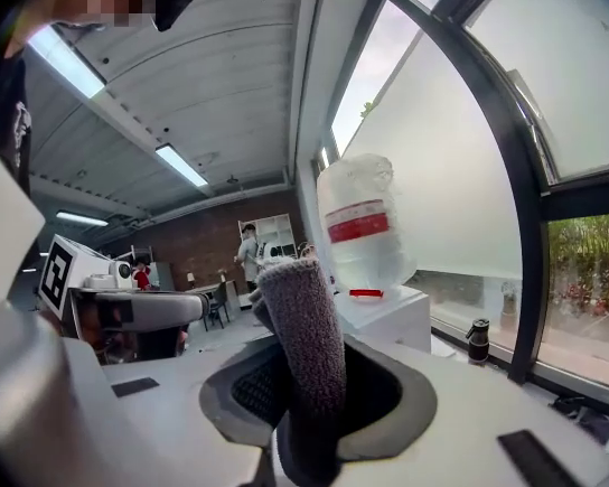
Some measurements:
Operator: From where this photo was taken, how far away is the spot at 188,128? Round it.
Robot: roughly 6 ft
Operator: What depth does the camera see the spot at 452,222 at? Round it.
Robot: roughly 2 ft
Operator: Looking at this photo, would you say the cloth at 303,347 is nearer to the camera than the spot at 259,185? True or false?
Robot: true
